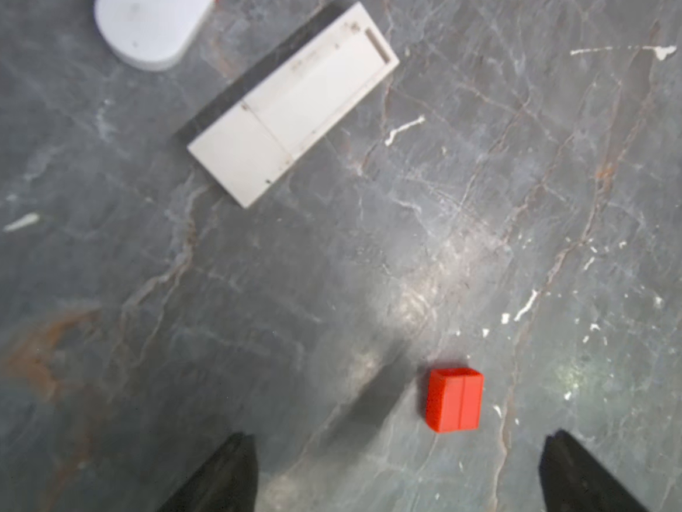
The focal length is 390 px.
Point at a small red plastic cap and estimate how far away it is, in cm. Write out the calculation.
Position in the image: (454, 406)
Edges: (427, 398), (482, 402)
Size in pixels = √((482 - 427)² + (402 - 398)²) = 55 px
Physical size ≈ 1.8 cm
Depth = focal length · physical size / size in pixels = 390 · 1.8 / 55 = 12.8 cm
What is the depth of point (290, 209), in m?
0.104
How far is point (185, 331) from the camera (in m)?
0.094
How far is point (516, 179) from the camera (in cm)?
13.8
